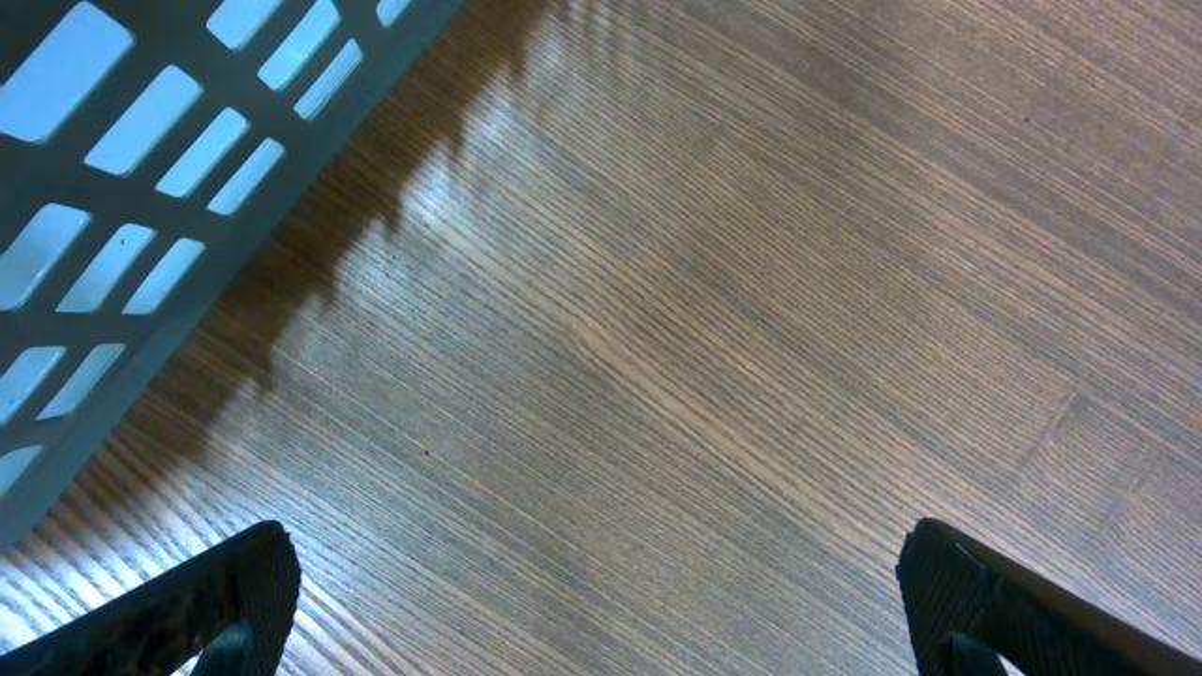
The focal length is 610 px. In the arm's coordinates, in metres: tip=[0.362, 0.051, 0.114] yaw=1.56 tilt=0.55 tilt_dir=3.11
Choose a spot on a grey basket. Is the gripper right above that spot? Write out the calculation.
Grey basket: at (184, 104)
Going straight down, the gripper lands at: (596, 464)
Offset right in the picture ≈ -0.095 m
Offset up in the picture ≈ 0.090 m
Picture right, in the arm's axes = (cos(yaw), sin(yaw)) = (cos(1.56), sin(1.56)) = (0.011, 1.000)
Picture up, in the arm's axes = (-sin(yaw), cos(yaw)) = (-1.000, 0.011)
Move = offset right · picture right + offset up · picture up = -0.095 · (0.011, 1.000) + 0.090 · (-1.000, 0.011) = (-0.091, -0.094) m
Target = tip + move = (0.362, 0.051) + (-0.091, -0.094) = (0.271, -0.043) m
Length of the move = √((-0.091)² + (-0.094)²) = 0.131 m
Lined up (within 0.02 m)? 0.131 ≥ 0.02, so no
